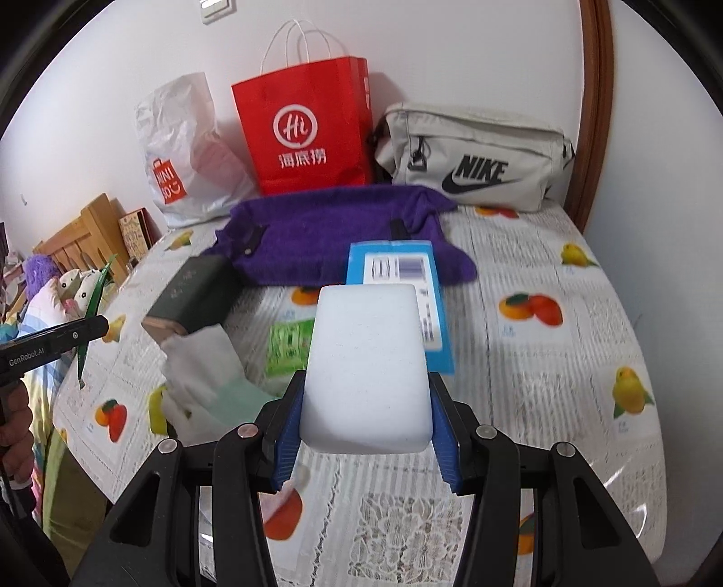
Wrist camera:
Prompt: With the Nike bag seen at [483, 157] in the right hand and the white sponge block seen at [367, 402] in the left, each pinched across its width, which hand has the larger gap between its fingers, left arm or right arm?
Response: right arm

Prompt: When carrying the white sponge block seen at [367, 402] past obstacles, does the arm need more clearance than with the Nike bag seen at [483, 157]?
Response: no

